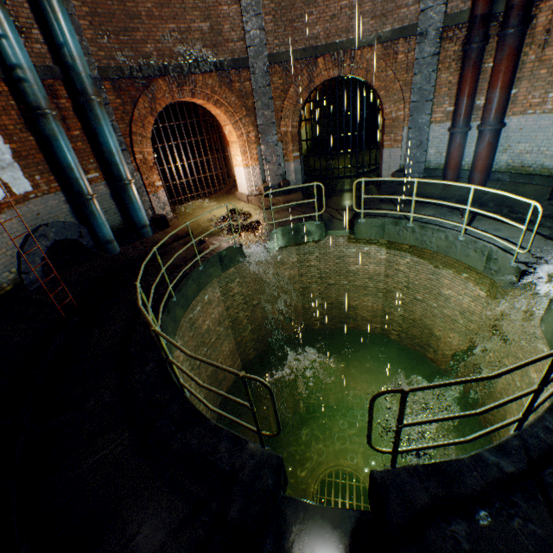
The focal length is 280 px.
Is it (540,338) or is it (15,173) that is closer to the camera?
(540,338)

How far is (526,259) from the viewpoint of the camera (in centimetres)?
574

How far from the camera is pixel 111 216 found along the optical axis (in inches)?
341

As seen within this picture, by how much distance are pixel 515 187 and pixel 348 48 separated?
6920mm

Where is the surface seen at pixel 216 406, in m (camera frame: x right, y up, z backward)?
(-1.99, -4.30, -9.15)

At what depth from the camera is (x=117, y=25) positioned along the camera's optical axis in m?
7.73

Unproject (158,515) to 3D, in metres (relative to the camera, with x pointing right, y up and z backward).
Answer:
(-1.18, -2.40, -2.78)

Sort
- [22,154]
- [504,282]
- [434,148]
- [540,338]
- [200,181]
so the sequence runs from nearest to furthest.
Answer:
[540,338] → [504,282] → [22,154] → [434,148] → [200,181]

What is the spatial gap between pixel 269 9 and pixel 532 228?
401 inches

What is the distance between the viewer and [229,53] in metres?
9.34

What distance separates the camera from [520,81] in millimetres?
7547

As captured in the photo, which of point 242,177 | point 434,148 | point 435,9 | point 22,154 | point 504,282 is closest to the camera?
point 504,282

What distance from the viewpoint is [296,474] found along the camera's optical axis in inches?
505

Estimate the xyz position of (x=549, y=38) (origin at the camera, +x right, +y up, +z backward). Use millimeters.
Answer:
(6761, 5885, -6836)

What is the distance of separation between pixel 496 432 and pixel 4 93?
14.3m

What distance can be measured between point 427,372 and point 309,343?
4658mm

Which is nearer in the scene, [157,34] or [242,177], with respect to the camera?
[157,34]

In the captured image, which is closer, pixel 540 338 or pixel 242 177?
pixel 540 338

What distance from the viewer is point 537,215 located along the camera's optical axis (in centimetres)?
707

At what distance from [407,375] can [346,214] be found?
6914mm

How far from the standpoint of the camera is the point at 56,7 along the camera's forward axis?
6.30 metres

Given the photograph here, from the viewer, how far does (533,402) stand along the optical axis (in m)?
2.74

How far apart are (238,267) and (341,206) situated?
4.71 meters
